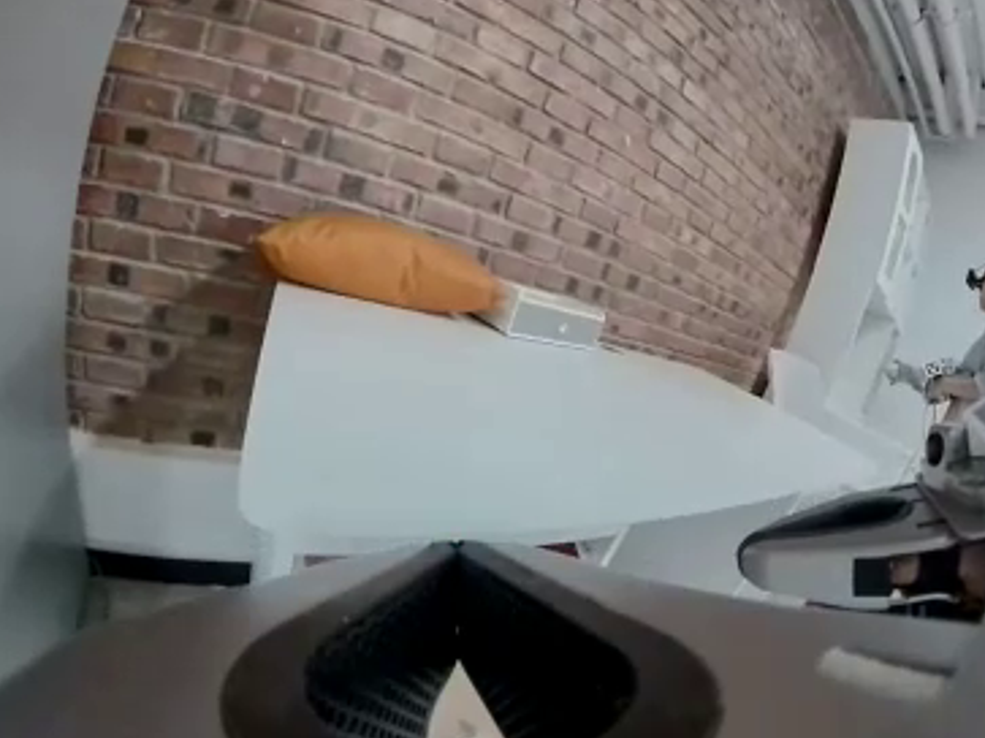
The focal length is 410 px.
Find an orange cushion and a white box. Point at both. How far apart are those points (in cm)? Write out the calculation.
Orange cushion: pixel (348, 253), depth ≈ 56.1 cm
White box: pixel (541, 316), depth ≈ 72.8 cm
Difference across the image ≈ 31.2 cm
Depth difference = 72.8 - 56.1 = 16.7 cm
Straight-line distance = √(difference across the image² + depth difference²) = √(31.2² + 16.7²) = 35.4 cm
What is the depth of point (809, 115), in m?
1.169
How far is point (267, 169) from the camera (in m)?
0.619
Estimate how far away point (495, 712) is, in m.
0.085
